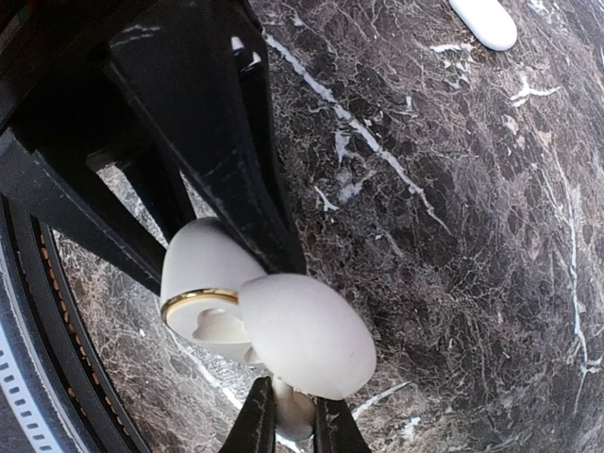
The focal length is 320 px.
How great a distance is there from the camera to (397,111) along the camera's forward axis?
189 millimetres

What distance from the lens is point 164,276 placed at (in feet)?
0.23

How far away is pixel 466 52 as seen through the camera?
192 mm

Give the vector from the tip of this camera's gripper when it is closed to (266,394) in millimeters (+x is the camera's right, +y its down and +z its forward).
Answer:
(-7, -7, -15)

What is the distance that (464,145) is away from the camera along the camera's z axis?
0.19 metres

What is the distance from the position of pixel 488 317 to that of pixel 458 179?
0.09 m

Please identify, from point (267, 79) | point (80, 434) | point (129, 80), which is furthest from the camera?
point (80, 434)

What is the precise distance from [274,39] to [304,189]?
107 mm

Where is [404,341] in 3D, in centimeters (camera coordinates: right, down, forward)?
(6.8, 6.9, 18.0)

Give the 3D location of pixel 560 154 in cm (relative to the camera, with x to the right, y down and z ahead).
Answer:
(20.8, -5.7, 18.8)

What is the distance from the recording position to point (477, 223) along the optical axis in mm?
185

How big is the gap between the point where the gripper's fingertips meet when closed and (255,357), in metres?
0.02

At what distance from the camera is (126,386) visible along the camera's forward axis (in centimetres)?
17.8

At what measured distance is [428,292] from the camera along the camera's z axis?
18.2 centimetres

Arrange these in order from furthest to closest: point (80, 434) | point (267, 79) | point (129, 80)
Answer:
point (80, 434), point (267, 79), point (129, 80)

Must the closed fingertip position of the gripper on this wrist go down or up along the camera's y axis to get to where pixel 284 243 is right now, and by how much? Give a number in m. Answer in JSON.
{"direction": "up", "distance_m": 0.048}

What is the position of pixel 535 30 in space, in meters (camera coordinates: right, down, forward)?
(0.217, -0.176, 0.195)

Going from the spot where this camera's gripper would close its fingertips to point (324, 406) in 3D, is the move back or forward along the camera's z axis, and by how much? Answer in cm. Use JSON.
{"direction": "back", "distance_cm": 2.2}

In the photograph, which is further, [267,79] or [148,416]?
[148,416]

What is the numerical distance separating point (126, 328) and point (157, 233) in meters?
0.07

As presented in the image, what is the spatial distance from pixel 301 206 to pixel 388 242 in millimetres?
55

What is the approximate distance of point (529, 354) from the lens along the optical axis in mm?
179

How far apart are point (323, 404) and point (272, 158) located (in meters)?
0.07

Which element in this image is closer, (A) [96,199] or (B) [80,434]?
(A) [96,199]

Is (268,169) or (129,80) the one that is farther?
(268,169)

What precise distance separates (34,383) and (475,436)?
333 mm

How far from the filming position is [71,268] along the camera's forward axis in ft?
0.60
